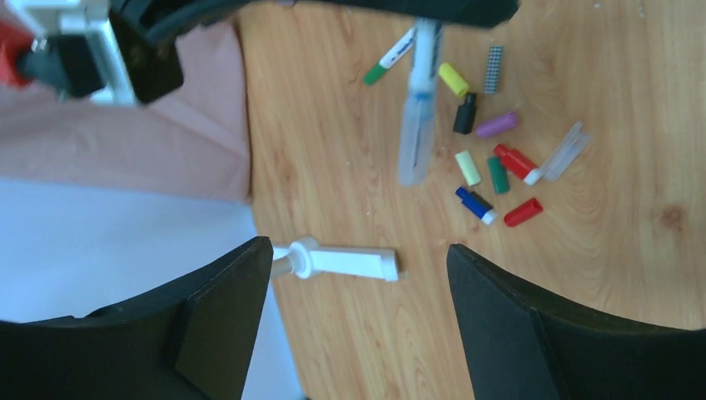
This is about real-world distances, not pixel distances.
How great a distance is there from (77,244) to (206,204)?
190mm

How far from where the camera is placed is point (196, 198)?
24.51 inches

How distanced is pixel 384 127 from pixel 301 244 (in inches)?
8.83

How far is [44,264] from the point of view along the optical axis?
1.594 feet

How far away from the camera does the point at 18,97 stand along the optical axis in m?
0.406

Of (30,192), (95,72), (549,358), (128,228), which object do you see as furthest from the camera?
(128,228)

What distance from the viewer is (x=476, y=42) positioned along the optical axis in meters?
0.286

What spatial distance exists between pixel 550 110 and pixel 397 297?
26.8 cm

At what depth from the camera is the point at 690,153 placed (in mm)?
213

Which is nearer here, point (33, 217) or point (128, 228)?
point (33, 217)

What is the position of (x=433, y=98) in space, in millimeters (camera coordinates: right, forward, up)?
(29, 138, 40)

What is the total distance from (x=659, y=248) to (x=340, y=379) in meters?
0.492

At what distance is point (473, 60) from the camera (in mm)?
292

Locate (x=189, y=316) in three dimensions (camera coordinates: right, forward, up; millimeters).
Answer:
(-38, 80, -25)

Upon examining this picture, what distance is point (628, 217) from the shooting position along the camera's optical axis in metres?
0.244

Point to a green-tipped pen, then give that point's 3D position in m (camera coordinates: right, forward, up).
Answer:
(387, 62), at (0.027, 0.344, 0.135)

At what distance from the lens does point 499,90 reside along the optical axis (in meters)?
0.284

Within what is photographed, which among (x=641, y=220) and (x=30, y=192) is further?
(x=30, y=192)
